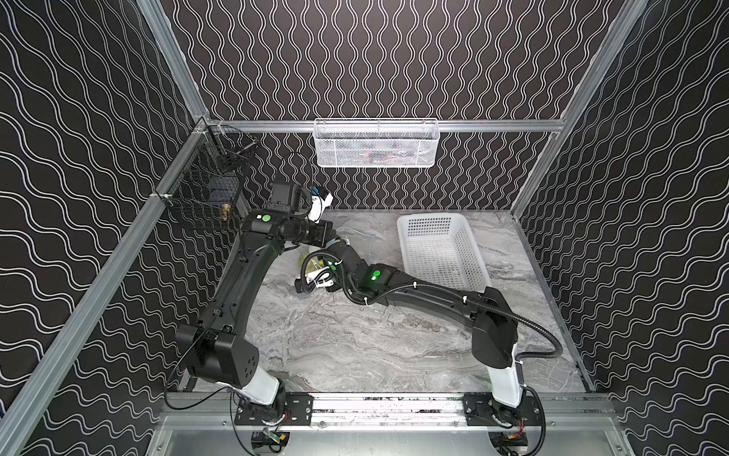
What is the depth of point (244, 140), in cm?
101.5
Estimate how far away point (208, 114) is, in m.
0.93
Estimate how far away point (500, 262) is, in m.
1.06
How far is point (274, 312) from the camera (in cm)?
94.2
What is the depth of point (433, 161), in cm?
94.0
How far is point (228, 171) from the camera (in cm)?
94.7
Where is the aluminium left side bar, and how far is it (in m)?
(142, 219), 0.666 m
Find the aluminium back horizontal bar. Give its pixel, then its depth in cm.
(212, 125), 92.7 cm
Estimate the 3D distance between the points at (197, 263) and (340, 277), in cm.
57.5
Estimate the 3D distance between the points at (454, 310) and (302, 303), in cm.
59.1
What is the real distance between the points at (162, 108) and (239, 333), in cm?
67.2
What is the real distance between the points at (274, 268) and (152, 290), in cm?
39.1
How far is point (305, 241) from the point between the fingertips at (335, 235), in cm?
12.8
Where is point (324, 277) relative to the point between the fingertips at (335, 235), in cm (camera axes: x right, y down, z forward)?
-1.8, 10.6, -8.7
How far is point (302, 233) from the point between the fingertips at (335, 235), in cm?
14.9
